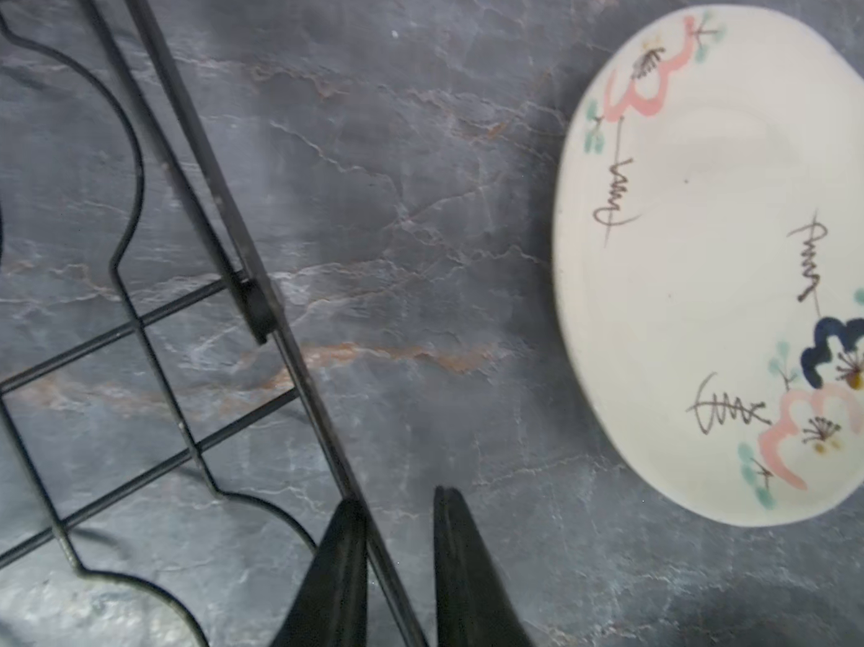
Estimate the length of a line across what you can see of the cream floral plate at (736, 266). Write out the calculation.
Actual span ≈ 19.7 cm
Edge pixels: (720, 5), (768, 526)
Span in the image = sqrt((768 - 720)^2 + (526 - 5)^2) = 523 px
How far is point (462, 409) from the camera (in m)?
0.158
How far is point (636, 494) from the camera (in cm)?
17.4
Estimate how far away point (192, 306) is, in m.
0.138
